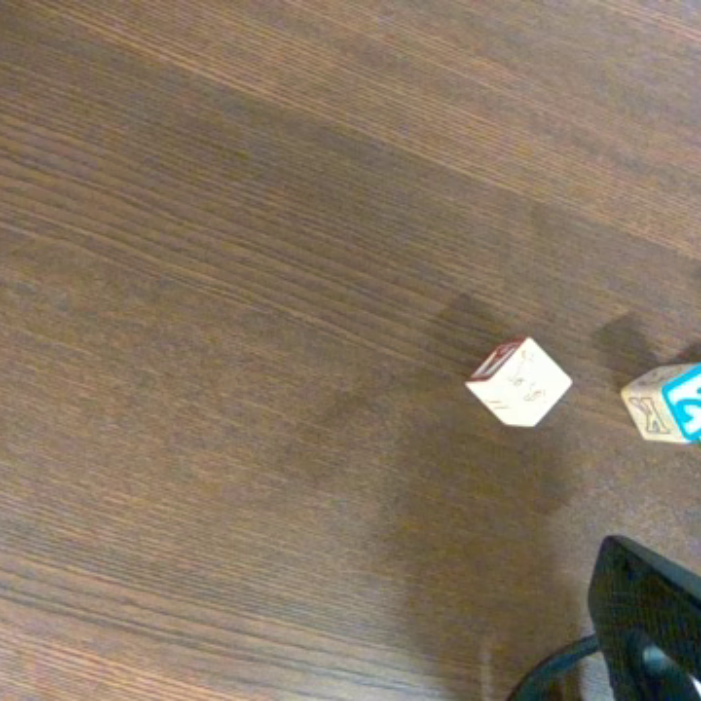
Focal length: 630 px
For the block @ (520, 382), the width is 0.04 m.
